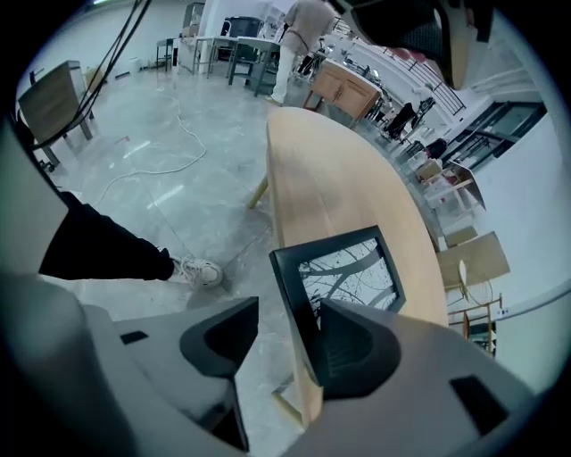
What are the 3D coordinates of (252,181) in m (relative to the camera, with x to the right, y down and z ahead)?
(-0.201, -0.278, 0.719)

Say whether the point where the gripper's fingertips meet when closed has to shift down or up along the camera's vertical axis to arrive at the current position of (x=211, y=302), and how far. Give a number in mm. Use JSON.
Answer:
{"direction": "down", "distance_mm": 219}

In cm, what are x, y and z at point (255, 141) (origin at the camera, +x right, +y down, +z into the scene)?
(-24.1, -67.5, 88.9)

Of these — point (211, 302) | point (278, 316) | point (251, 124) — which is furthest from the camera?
point (251, 124)

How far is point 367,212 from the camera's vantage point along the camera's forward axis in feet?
0.652

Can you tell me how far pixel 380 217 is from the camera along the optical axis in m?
0.212

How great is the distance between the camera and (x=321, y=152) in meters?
0.225

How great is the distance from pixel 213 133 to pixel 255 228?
818 millimetres

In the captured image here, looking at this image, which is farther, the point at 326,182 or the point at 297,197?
the point at 326,182

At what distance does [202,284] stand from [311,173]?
0.488 m

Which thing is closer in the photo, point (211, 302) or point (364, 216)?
point (364, 216)

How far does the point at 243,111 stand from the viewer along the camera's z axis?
104.4 cm

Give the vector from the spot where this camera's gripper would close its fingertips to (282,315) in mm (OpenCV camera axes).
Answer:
(-15, 302, 402)

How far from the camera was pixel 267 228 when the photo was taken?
641 mm

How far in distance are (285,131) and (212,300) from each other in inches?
22.68

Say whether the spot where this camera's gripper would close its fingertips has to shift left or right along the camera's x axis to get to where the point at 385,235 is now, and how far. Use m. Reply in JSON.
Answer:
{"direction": "right", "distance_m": 0.173}

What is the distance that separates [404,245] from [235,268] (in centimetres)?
55.2

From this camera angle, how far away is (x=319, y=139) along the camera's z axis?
0.250 meters

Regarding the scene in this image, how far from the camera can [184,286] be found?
16.51 inches

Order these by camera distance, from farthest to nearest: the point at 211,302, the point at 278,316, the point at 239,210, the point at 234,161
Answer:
the point at 234,161 > the point at 239,210 > the point at 278,316 > the point at 211,302

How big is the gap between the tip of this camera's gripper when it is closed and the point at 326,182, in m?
0.163

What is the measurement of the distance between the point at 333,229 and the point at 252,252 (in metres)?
0.475

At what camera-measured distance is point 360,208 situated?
0.644 feet

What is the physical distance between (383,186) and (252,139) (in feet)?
3.212

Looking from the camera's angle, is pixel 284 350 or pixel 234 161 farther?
pixel 234 161

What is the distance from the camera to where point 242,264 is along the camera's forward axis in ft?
1.757

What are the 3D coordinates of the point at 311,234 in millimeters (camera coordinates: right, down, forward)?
(25, 4, 139)
